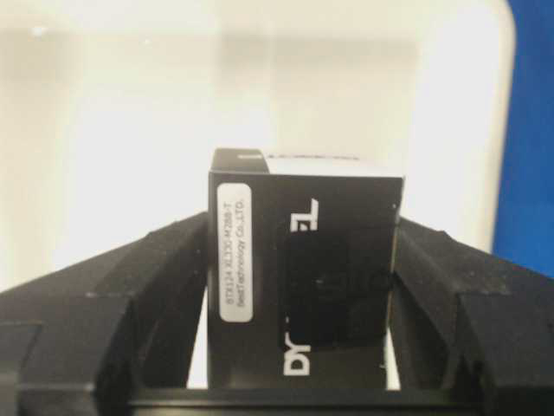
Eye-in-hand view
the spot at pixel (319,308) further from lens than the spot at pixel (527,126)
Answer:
No.
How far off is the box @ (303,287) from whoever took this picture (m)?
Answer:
0.137
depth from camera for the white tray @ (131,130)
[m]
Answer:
0.240
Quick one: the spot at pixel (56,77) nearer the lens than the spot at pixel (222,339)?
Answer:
No.
